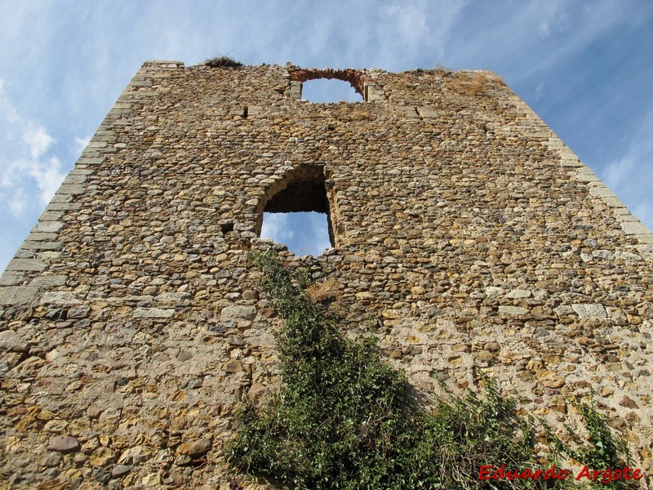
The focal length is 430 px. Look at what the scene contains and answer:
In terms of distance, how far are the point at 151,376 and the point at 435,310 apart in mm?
2759

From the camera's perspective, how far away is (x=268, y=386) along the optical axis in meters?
3.76

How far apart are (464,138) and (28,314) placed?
5928 mm

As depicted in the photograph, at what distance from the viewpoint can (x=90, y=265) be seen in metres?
4.52

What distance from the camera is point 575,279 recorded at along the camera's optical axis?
4.76 meters

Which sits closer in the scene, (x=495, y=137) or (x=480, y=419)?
(x=480, y=419)

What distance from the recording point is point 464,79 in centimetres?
781

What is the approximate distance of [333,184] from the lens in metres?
5.66

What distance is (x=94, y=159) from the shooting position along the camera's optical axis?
5.68 meters

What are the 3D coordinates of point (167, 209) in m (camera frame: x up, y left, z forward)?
(0.42, 1.90, 5.13)

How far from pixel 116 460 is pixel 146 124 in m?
4.69

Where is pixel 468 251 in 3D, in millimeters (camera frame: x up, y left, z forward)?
(-80, -1642, 4941)

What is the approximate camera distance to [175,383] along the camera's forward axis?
372cm

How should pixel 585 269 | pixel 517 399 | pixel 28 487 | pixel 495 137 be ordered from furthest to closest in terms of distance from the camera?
pixel 495 137 > pixel 585 269 > pixel 517 399 > pixel 28 487

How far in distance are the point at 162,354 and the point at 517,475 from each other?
3111mm

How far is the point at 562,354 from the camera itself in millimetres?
4141

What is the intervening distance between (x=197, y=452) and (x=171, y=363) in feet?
2.78

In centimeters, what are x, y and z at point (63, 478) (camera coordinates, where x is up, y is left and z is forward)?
(-173, 195, 318)

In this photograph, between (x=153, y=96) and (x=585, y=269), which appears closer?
(x=585, y=269)

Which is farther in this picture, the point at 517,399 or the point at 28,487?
the point at 517,399

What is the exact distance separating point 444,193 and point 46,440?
191 inches

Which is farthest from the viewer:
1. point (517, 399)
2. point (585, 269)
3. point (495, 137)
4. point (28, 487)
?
point (495, 137)

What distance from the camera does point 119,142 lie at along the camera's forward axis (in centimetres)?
598
